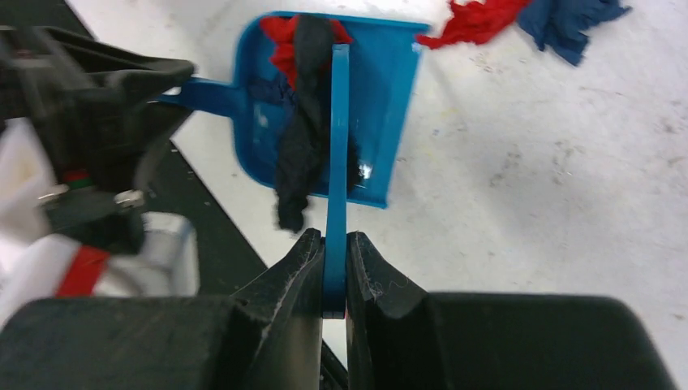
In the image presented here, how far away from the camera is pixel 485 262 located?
265 mm

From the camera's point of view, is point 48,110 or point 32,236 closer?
point 32,236

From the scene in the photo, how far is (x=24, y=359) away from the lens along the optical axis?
0.095ft

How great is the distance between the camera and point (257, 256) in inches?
13.69

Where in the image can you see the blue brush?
[338,122]

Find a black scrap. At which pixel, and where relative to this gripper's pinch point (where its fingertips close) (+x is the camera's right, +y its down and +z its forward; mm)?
[304,138], offset (-19, -52, 63)

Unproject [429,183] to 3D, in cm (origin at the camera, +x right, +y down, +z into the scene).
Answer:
(6.4, -0.8, 25.4)

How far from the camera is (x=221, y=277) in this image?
1.244 ft

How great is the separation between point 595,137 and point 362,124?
14.0 cm

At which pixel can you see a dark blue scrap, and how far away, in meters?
[568,20], 0.180 meters

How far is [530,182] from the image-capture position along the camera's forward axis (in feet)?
0.753

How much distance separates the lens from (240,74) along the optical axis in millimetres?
220

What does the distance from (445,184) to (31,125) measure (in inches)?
8.77

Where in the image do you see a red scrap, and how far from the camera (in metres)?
(479, 20), 0.195 metres

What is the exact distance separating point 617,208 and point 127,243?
26.2cm

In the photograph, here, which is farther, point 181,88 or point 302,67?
point 181,88

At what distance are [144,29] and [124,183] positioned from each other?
7.66 inches

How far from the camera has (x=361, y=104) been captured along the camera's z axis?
22.8 centimetres

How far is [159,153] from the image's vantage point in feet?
0.665

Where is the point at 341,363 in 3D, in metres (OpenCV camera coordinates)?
(0.001, 0.179, 0.371)

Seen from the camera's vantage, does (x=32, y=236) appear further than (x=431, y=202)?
No
